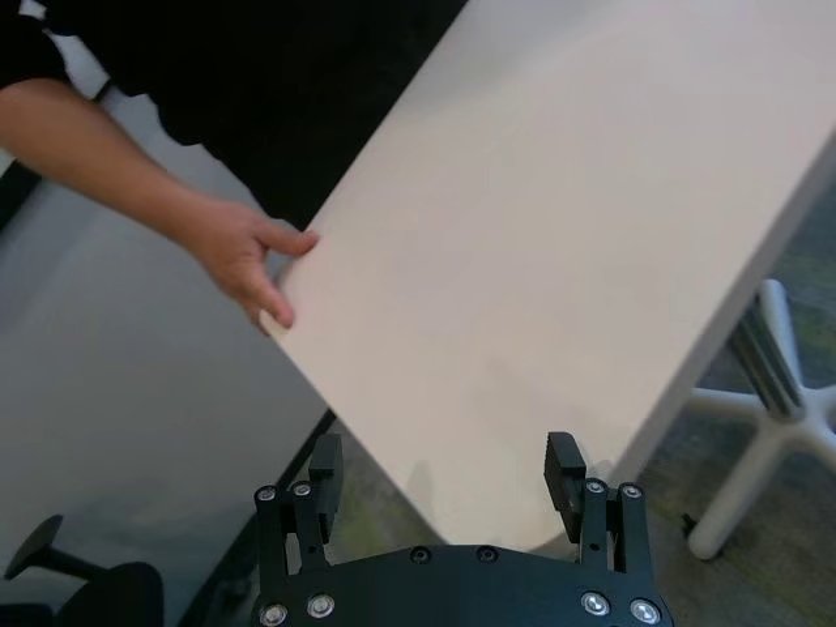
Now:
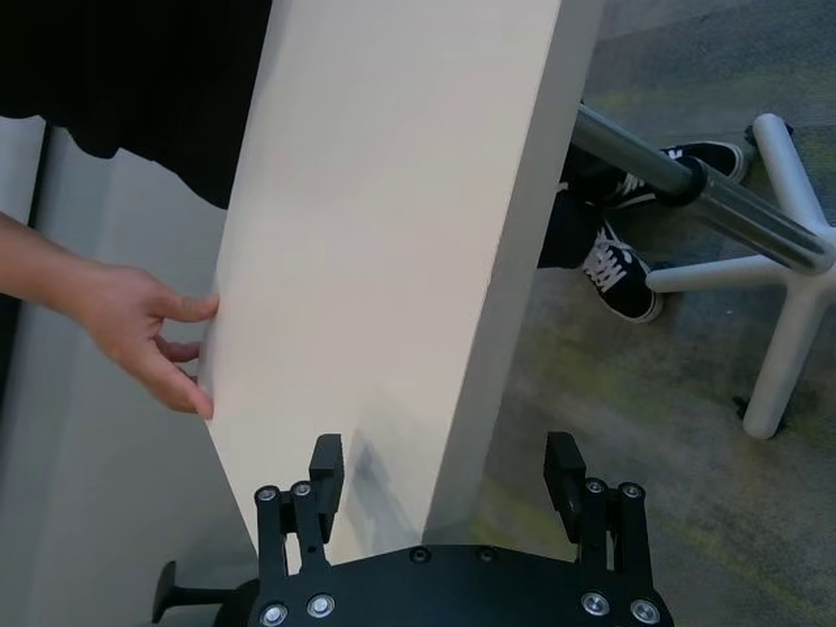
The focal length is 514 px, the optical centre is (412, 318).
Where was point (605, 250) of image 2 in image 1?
hidden
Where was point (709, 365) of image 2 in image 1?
[666, 480]
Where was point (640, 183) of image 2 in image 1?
hidden
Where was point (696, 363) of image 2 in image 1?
[654, 476]
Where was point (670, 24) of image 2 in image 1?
hidden
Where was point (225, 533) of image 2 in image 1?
[124, 504]
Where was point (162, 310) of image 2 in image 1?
[263, 233]
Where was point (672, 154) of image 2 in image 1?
hidden
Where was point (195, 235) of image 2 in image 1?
hidden
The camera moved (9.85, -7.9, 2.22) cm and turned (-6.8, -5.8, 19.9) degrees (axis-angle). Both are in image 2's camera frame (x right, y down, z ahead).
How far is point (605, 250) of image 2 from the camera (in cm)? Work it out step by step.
Match in image 1: hidden, so can't triangulate
Depth: about 95.5 cm
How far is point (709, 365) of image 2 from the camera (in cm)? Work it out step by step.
Match in image 1: (666, 480)
Lens distortion: small
With the camera's turn undone = (666, 480) rotated by (6.8, 5.8, -19.9) degrees = (760, 316)
Parallax in x = 760 - 709 = 51 px
Pixels from centre = 760 - 412 = 348 px
Depth = (focal length * move right - pixels from centre * move ahead) / parallax = (514 * 9.85 - 348 * 2.22) / 51 = (5062.9 - 772.56) / 51 = 4290.34 / 51 = 84.1 cm
